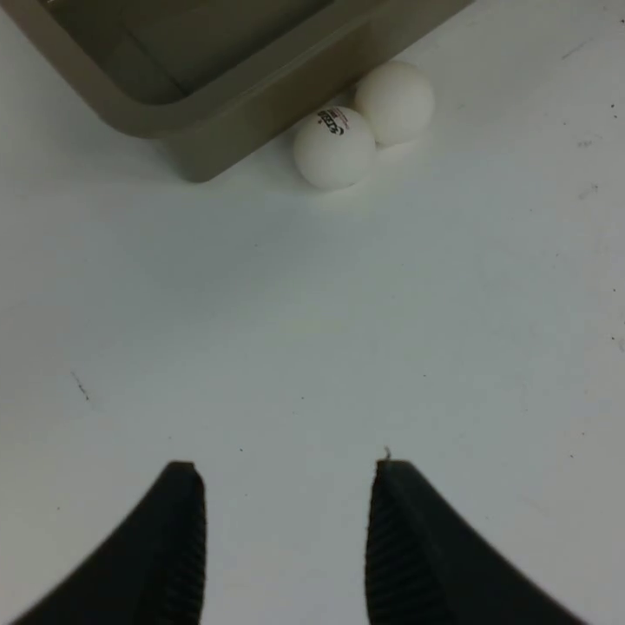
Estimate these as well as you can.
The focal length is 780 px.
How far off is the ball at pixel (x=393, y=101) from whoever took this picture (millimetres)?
383 mm.
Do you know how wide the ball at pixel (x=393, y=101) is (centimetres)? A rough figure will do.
4 cm.
